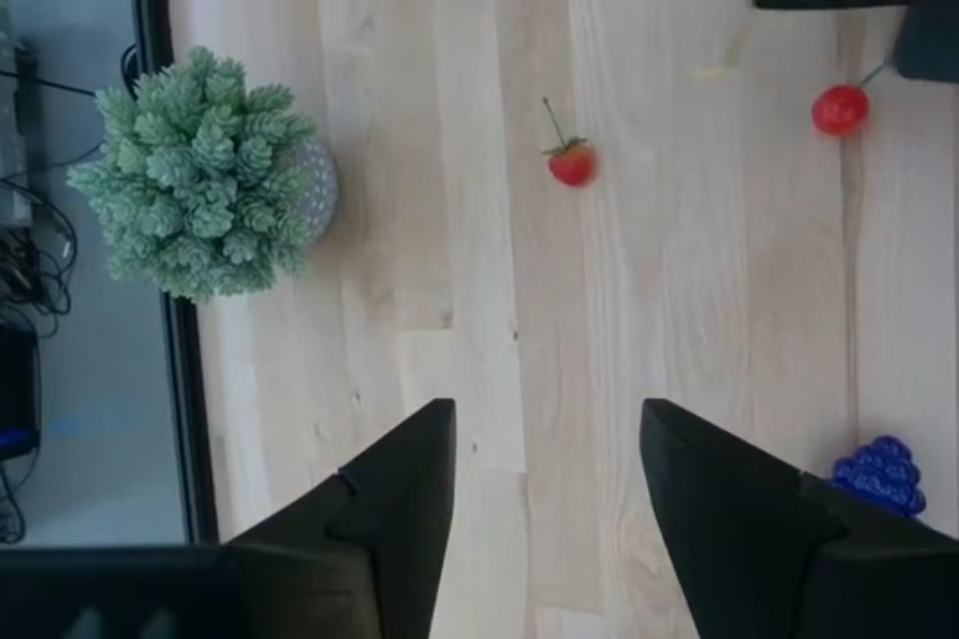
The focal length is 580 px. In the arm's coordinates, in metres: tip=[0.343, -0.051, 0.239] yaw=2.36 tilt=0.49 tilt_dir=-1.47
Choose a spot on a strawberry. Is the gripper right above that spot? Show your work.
Strawberry: pixel (573, 155)
Where the gripper would land: (683, 344)
Gap right in the image: about -0.062 m
Gap up in the image: about 0.112 m
Image right, in the arm's axes = (cos(yaw), sin(yaw)) = (cos(2.36), sin(2.36)) = (-0.710, 0.704)
Image up, in the arm's axes = (-sin(yaw), cos(yaw)) = (-0.704, -0.710)
Move = gap right * image right + gap up * image up = -0.062 * (-0.710, 0.704) + 0.112 * (-0.704, -0.710) = (-0.035, -0.123) m
Target = tip + move = (0.343, -0.051) + (-0.035, -0.123) = (0.308, -0.174) m
Length of the move = sqrt((-0.035)^2 + (-0.123)^2) = 0.128 m
Lined up (within 0.02 m)? 0.128 >= 0.02, so no
